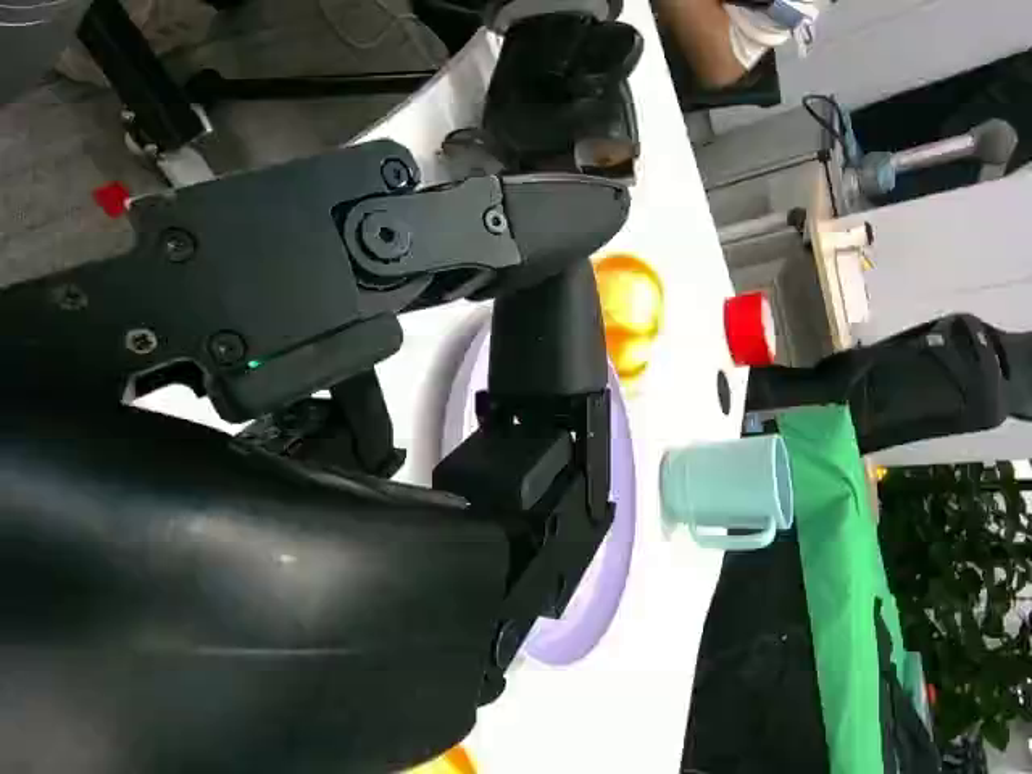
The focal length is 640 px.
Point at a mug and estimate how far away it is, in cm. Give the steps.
Pixel: (726, 492)
Opposite edges: (662, 501), (792, 490)
Span in pixels = sqrt((792 - 662)^2 + (501 - 490)^2) = 130 px
Actual span: about 10.7 cm
Distance = focal length * actual span / span in pixels = 640 * 10.7 / 130 = 52.7 cm
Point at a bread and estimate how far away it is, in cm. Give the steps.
Pixel: (628, 315)
Opposite edges: (624, 254), (644, 371)
Span in pixels = sqrt((644 - 624)^2 + (371 - 254)^2) = 119 px
Actual span: about 8.5 cm
Distance = focal length * actual span / span in pixels = 640 * 8.5 / 119 = 45.7 cm
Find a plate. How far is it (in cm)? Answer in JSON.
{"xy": [573, 631], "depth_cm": 34.1}
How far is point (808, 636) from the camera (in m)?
0.842
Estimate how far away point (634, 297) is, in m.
0.436
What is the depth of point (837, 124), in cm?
183.2
